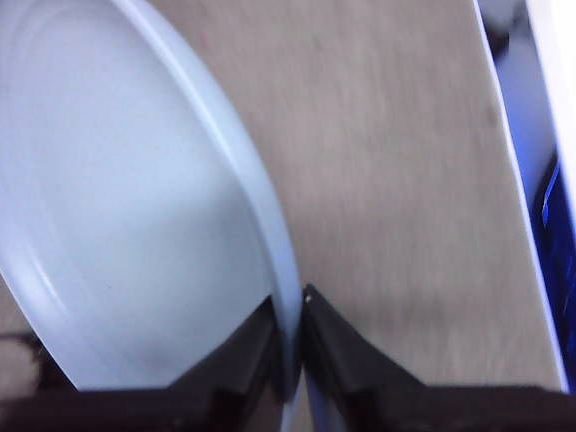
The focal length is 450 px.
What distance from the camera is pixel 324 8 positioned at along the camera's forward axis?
39.9 centimetres

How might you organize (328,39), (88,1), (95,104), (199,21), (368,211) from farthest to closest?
1. (199,21)
2. (328,39)
3. (368,211)
4. (95,104)
5. (88,1)

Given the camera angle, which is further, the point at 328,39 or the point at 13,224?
the point at 328,39

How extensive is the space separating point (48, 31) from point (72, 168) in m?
0.050

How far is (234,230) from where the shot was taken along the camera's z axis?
0.444ft

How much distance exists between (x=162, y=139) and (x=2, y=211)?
10.7 centimetres

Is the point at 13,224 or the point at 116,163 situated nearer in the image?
the point at 116,163

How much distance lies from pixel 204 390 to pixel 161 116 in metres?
0.094

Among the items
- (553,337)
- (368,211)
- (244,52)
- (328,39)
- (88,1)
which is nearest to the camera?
(88,1)

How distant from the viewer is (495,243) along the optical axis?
31.1 cm

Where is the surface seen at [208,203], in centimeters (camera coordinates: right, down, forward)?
(-2.4, -0.4, 13.8)

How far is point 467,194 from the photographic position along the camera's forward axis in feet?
1.063

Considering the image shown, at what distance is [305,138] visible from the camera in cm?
39.2

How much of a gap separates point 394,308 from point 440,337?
0.037 m

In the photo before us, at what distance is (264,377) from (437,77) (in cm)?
31.5

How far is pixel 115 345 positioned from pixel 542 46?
13.10 inches

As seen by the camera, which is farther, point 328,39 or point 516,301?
point 328,39

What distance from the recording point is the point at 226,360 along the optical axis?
8.8 cm

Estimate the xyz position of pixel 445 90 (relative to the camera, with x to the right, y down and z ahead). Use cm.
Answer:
(11.9, -9.5, 34.1)

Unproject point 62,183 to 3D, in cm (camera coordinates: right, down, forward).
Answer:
(-8.9, -1.3, 18.2)

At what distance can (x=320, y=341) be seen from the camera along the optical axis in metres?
0.096

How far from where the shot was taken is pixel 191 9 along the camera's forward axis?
478mm

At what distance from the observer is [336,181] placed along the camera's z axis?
1.223 ft
